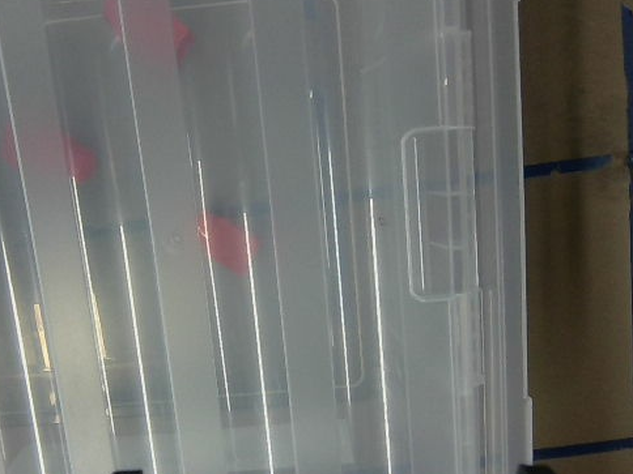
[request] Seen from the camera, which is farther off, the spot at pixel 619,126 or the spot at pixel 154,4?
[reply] the spot at pixel 619,126
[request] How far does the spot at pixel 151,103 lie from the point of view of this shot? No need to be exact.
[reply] about 29 cm
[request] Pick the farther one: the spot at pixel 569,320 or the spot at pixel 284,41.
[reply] the spot at pixel 569,320
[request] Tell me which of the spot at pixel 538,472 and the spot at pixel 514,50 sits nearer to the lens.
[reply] the spot at pixel 538,472
